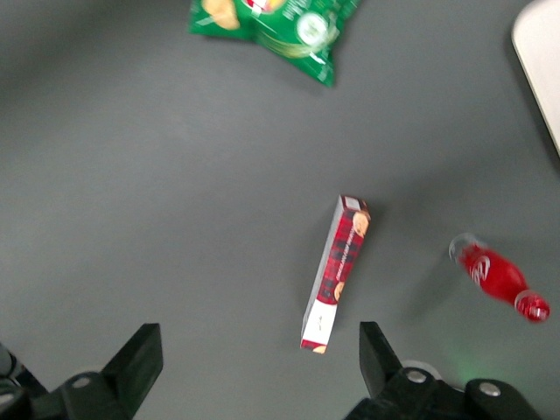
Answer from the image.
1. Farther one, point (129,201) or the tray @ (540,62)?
point (129,201)
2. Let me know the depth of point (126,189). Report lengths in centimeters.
around 57.0 cm
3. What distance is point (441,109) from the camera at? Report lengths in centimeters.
around 49.6 cm
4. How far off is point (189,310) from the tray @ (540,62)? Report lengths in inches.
around 26.5 in
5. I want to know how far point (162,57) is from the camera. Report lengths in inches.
around 19.9 in
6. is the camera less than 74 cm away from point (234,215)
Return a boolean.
true
